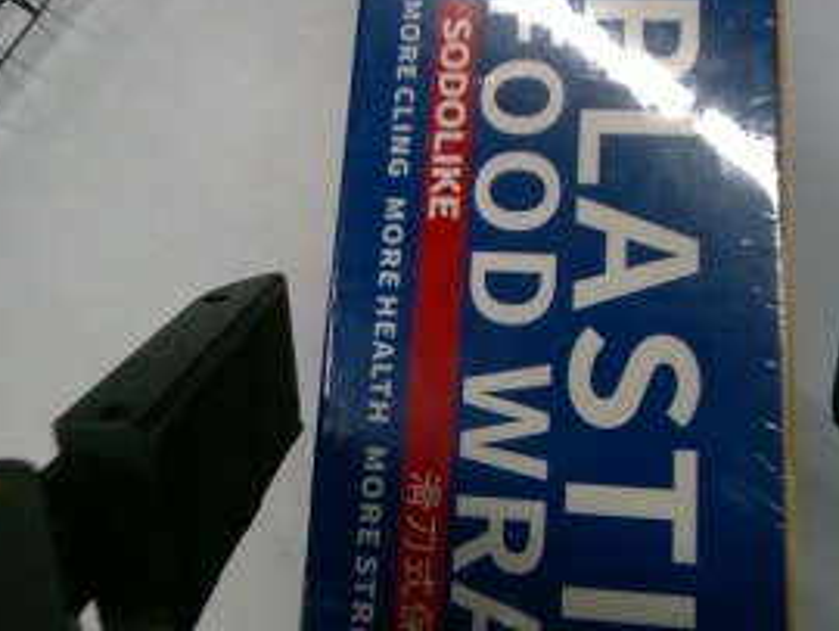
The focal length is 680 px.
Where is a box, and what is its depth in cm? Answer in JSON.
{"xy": [582, 271], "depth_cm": 7.3}
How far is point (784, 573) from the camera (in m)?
0.066
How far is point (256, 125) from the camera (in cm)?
14.2
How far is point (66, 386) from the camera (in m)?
0.136
